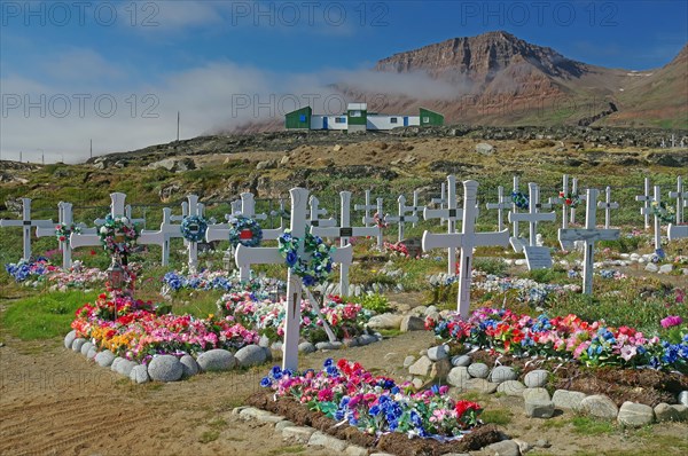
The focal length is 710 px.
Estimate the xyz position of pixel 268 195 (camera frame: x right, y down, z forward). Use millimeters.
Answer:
(-5695, -2478, 54125)

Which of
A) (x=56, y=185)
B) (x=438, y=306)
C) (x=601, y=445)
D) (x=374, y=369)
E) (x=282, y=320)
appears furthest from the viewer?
(x=56, y=185)

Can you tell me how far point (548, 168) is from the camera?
57.5 metres

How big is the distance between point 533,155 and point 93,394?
60.3 metres

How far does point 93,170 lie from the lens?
2825 inches

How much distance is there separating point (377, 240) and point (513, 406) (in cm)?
1840

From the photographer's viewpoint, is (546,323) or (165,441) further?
(546,323)

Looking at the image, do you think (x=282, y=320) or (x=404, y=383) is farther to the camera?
(x=282, y=320)

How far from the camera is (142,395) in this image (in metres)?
8.66

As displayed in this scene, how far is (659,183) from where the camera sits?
159 ft

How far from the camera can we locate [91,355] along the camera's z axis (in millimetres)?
10945

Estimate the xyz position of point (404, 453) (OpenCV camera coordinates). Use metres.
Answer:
(0.50, 1.87, 5.91)

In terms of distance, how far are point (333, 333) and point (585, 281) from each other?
16.9ft

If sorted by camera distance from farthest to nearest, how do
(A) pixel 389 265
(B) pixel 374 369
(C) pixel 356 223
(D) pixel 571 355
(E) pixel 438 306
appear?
(C) pixel 356 223 > (A) pixel 389 265 > (E) pixel 438 306 > (B) pixel 374 369 > (D) pixel 571 355

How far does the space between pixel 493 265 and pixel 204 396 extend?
453 inches

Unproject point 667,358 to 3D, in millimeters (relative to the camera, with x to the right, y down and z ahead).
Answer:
(3349, 1345, 7379)

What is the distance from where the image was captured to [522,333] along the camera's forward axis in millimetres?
8625

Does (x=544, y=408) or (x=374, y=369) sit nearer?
(x=544, y=408)

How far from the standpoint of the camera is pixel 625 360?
24.6 ft

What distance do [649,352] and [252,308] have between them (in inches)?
271

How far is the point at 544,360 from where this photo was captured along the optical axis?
8.21 m

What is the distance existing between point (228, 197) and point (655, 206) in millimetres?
35528

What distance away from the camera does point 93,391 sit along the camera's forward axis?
8.93 m
